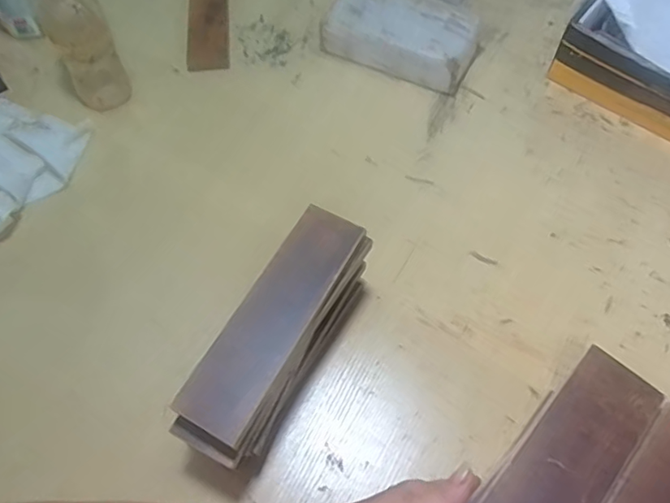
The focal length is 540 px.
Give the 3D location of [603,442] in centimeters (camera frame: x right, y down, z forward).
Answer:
(19.2, 13.6, 39.5)

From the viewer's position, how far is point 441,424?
53.7 centimetres

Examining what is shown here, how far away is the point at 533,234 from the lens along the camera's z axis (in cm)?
63.9

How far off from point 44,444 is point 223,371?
0.387m

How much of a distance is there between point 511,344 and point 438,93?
357 mm

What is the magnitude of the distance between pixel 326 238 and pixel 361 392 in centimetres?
16.8

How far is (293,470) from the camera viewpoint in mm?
520

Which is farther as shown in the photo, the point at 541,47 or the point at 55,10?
the point at 541,47

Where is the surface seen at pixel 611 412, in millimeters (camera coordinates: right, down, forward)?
(203, 118, 406)

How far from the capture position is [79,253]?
0.673 meters

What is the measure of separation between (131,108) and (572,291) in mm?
614

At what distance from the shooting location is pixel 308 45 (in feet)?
2.603

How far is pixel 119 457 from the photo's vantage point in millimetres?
728

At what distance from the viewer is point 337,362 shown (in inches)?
22.37

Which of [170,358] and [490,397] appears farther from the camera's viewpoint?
[170,358]

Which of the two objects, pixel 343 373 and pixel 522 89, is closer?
pixel 343 373

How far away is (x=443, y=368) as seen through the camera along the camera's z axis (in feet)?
1.848

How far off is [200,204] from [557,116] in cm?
50.0

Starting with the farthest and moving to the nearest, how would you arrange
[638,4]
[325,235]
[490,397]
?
1. [638,4]
2. [490,397]
3. [325,235]

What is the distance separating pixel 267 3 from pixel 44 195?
1.433 ft

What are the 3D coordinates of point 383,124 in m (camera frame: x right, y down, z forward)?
(0.066, -0.173, 0.726)

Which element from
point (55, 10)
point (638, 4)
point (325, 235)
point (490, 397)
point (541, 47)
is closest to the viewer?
point (325, 235)

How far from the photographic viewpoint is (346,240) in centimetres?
49.0
